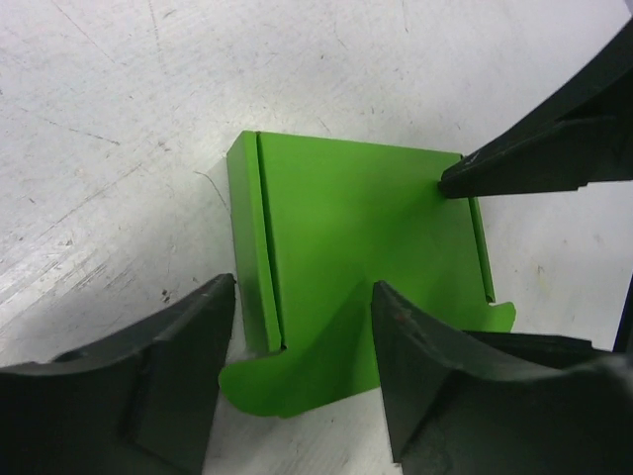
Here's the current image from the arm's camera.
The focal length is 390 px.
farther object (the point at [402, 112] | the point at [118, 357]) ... The point at [402, 112]
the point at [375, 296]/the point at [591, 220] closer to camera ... The point at [375, 296]
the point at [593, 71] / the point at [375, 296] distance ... 102 mm
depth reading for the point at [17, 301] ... 119 mm
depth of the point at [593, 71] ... 125 mm
